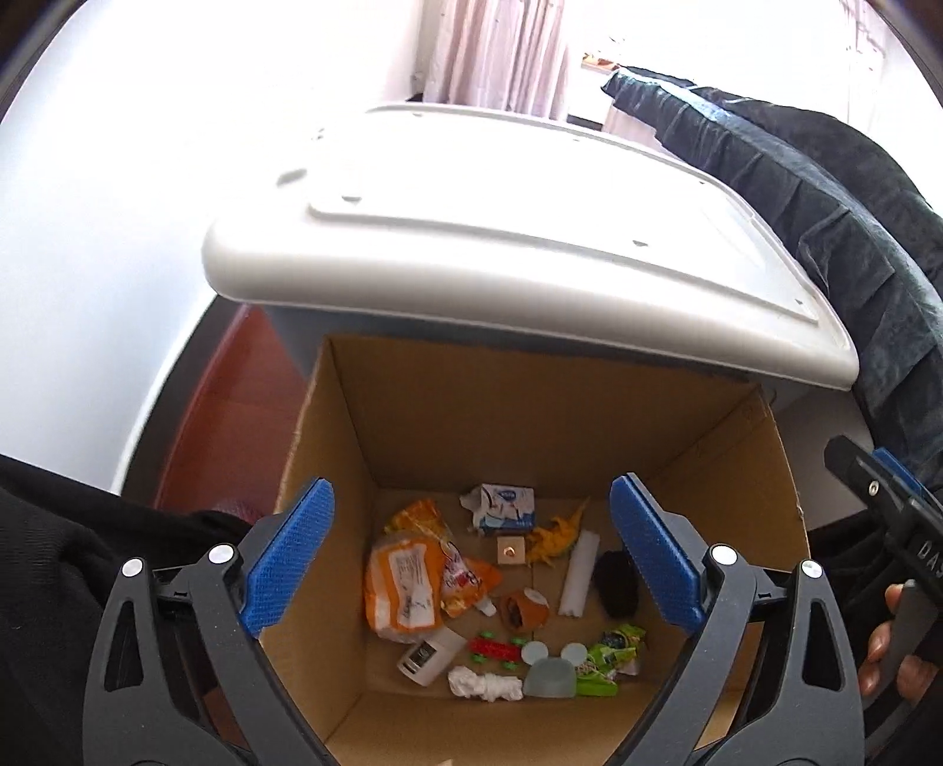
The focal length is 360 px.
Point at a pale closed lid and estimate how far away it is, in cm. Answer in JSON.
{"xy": [502, 235], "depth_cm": 22.6}
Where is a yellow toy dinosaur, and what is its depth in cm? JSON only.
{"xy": [558, 537], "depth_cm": 42.3}
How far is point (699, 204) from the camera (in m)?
0.366
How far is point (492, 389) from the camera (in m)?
0.265
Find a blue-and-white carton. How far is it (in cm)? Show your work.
Location: (504, 506)
Endpoints: (465, 508), (535, 508)
Size in the image = 535 - 465 = 70 px
Actual size ≈ 8.8 cm
Distance = focal length * actual size / size in the image = 360 * 8.8 / 70 = 45.3 cm
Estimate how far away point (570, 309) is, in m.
0.193
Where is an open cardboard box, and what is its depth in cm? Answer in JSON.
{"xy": [530, 411], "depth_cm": 28.8}
